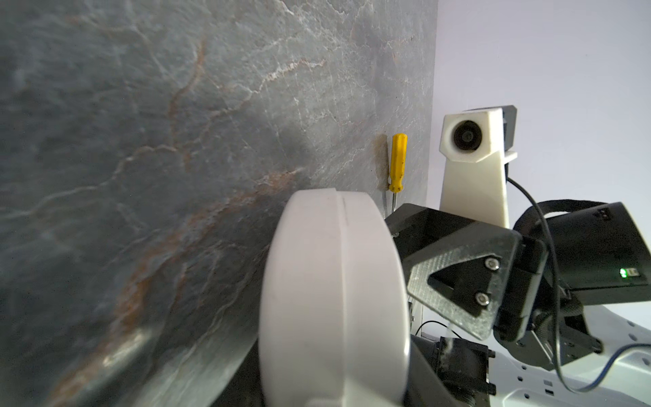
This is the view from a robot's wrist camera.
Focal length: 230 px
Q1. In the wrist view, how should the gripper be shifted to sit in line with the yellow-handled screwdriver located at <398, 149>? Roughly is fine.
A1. right 84 millimetres, up 17 millimetres

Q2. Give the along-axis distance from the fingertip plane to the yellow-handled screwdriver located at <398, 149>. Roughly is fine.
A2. 205 millimetres

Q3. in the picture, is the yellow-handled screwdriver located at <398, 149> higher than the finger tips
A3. yes

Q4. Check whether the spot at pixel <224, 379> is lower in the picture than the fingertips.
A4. yes

